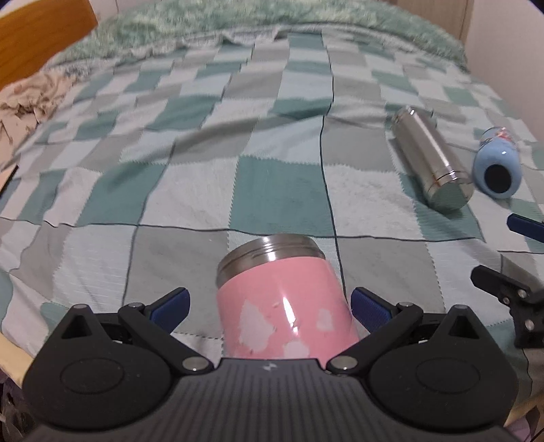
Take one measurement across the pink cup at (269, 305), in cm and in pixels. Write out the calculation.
Real size ≈ 6.8 cm
Edge pixels: (219, 313), (343, 294)
Size in the image = √((343 − 219)² + (313 − 294)²) = 125 px
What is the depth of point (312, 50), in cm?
56.3
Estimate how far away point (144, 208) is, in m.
0.259
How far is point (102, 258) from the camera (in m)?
0.221
